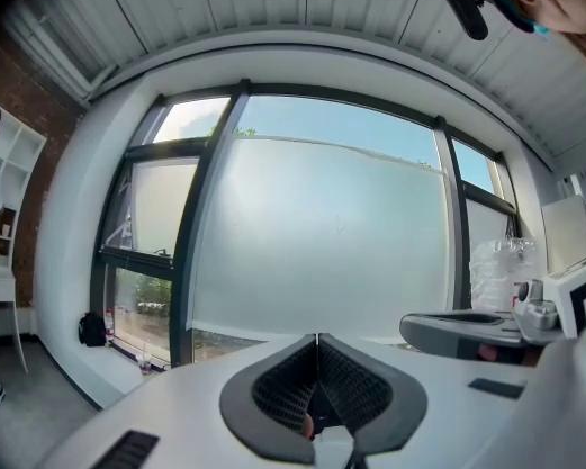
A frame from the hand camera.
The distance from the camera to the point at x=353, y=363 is 63 mm.
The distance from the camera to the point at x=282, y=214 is 958 mm.
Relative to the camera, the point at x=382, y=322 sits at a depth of 801 mm.
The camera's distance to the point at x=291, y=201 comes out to 971 mm.
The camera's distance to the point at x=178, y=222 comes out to 1013 mm.
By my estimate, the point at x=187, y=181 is 1070 mm from the camera.
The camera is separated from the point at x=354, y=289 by 850 mm.
